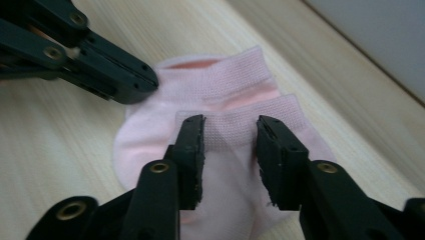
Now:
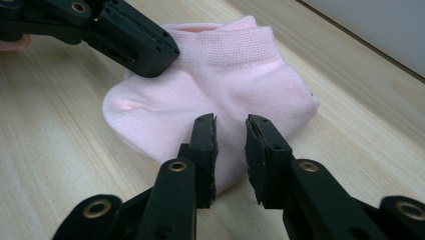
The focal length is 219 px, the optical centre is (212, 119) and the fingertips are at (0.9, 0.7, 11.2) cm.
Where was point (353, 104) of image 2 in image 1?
[357, 140]
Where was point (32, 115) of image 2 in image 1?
[35, 130]
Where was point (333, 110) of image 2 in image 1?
[335, 146]
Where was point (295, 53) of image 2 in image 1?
[303, 78]
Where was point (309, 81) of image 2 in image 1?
[314, 112]
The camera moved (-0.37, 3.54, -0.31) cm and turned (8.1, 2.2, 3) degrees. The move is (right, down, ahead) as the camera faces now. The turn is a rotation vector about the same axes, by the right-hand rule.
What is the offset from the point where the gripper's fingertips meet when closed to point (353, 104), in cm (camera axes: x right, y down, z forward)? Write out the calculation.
Match in image 1: (357, 140)
Lens distortion: small
Corrected for the turn = (357, 140) rotated by (-8.1, -2.2, -3) degrees = (350, 163)
Shift in y = 163 - 104 = 59 px
Pixels from centre = 163 - 119 = 44 px
Depth = (focal length × move down - pixels from centre × move ahead) / shift = (219 × 3.54 - 44 × (-0.31)) / 59 = (775.26 - (-13.64)) / 59 = 788.9 / 59 = 13.4 cm
Right of the camera = (x - centre x) × depth / focal length = (353 - 212) × 13.4 / 219 = 8.6 cm
Down from the camera = (y - centre y) × depth / focal length = (104 - 119) × 13.4 / 219 = -0.9 cm
From the fingertips = (right, down, depth) - fingertips = (8.6, -0.9, 13.4) - (0.9, 0.7, 11.2) = (7.7, -1.6, 2.2) cm
If I closed now, would that point be between the fingertips? no
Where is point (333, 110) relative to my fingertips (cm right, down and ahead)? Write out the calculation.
Match in image 1: (335, 146)
Lens distortion: small
Corrected for the turn = (335, 146) rotated by (-8.1, -2.2, -3) degrees = (329, 171)
Shift in y = 171 - 110 = 61 px
Pixels from centre = 171 - 119 = 52 px
Depth = (focal length × move down - pixels from centre × move ahead) / shift = (219 × 3.54 - 52 × (-0.31)) / 61 = (775.26 - (-16.12)) / 61 = 791.38 / 61 = 13.0 cm
Right of the camera = (x - centre x) × depth / focal length = (333 - 212) × 13.0 / 219 = 7.2 cm
Down from the camera = (y - centre y) × depth / focal length = (110 - 119) × 13.0 / 219 = -0.5 cm
From the fingertips = (right, down, depth) - fingertips = (7.2, -0.5, 13.0) - (0.9, 0.7, 11.2) = (6.3, -1.2, 1.8) cm
If I closed now, would that point be between the fingertips? no
